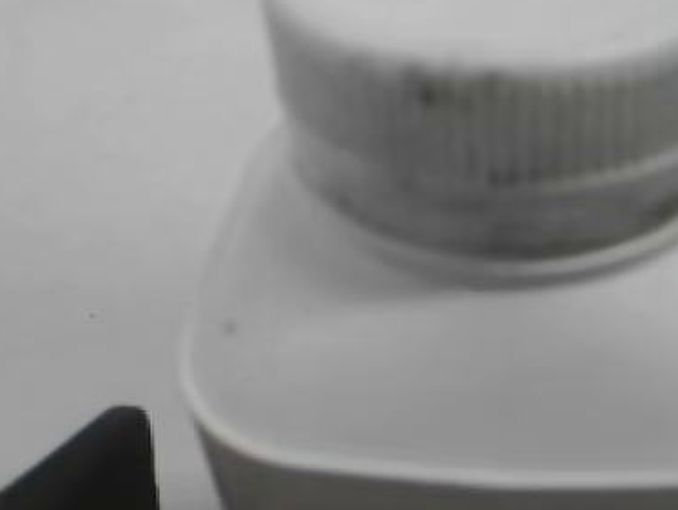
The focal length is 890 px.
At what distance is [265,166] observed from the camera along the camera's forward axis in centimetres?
24.2

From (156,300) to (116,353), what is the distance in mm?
16

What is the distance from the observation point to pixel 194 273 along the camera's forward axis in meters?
0.215

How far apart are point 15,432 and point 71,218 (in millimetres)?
65

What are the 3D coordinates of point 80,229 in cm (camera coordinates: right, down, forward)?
(-6.4, -0.7, 23.0)

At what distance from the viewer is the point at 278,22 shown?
0.291 m

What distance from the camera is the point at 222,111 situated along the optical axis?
26.4cm

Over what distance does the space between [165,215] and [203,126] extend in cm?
3.9

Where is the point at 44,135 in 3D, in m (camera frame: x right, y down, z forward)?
(-0.083, -0.034, 0.263)

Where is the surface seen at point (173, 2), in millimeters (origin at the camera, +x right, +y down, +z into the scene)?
(-58, -89, 317)

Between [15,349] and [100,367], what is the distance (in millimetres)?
20

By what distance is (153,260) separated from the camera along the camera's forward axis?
21.9 cm

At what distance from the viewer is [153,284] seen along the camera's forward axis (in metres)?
0.214

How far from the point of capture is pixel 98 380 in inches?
7.62

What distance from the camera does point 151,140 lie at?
25.6cm

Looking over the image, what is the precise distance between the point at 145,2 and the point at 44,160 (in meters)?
0.091

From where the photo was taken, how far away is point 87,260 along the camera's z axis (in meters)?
0.221

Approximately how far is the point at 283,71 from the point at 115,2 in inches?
3.40
